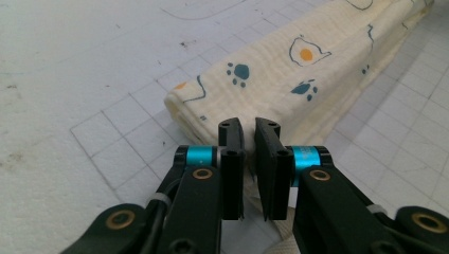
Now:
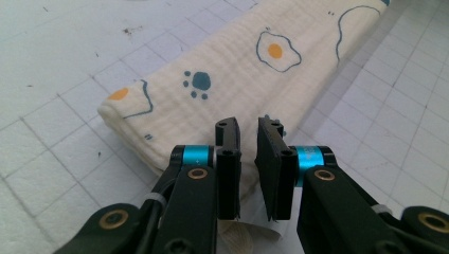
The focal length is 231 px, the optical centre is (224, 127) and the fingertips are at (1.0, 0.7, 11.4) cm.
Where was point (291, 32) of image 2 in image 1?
[323, 41]
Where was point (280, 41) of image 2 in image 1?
[311, 48]
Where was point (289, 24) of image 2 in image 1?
[321, 35]
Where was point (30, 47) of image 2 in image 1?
[107, 55]
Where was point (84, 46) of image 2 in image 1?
[148, 55]
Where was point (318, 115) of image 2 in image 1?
[354, 121]
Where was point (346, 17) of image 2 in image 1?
[375, 33]
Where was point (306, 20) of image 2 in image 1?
[337, 34]
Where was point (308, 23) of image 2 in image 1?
[339, 36]
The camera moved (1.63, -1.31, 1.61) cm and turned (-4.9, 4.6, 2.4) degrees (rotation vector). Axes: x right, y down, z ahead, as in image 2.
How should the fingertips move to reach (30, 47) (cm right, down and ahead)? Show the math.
Same point in image 1: (107, 55)
Lens distortion: small
Corrected for the turn = (107, 55) rotated by (4.9, -4.6, -2.4) degrees = (75, 34)
Shift in x = 75 - 30 = 45 px
Pixels from centre = 75 - 224 = -149 px
Depth = (focal length · move right - pixels from centre · move ahead) / shift = (231 · 1.63 - (-149) · 1.61) / 45 = (376.53 - (-239.89)) / 45 = 616.42 / 45 = 13.7 cm
Right of the camera ≈ -11.7 cm
Down from the camera ≈ -4.8 cm
From the fingertips = (right, down, depth) - fingertips = (-11.7, -4.8, 13.7) - (1.0, 0.7, 11.4) = (-12.7, -5.5, 2.3) cm
If I closed now, would that point be between the fingertips? no
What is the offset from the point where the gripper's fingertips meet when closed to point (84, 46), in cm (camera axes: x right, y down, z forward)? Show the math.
Same point in image 1: (148, 55)
Lens distortion: small
Corrected for the turn = (148, 55) rotated by (4.9, -4.6, -2.4) degrees = (120, 34)
Shift in x = 120 - 84 = 36 px
Pixels from centre = 120 - 224 = -104 px
Depth = (focal length · move right - pixels from centre · move ahead) / shift = (231 · 1.63 - (-104) · 1.61) / 36 = (376.53 - (-167.44)) / 36 = 543.97 / 36 = 15.1 cm
Right of the camera ≈ -9.3 cm
Down from the camera ≈ -5.4 cm
From the fingertips = (right, down, depth) - fingertips = (-9.3, -5.4, 15.1) - (1.0, 0.7, 11.4) = (-10.3, -6.1, 3.7) cm
If I closed now, would that point be between the fingertips? no
